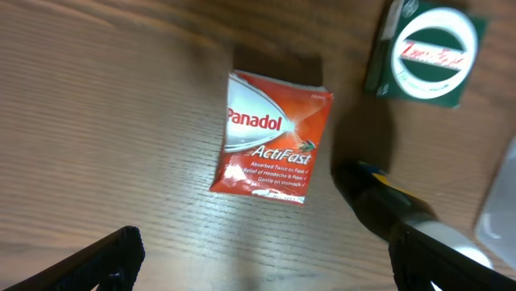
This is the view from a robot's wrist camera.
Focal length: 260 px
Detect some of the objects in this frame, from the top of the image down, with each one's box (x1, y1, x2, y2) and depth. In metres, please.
- green box: [364, 0, 487, 108], 0.178 m
- orange Panadol packet: [210, 70, 333, 205], 0.175 m
- black bottle: [333, 161, 438, 241], 0.162 m

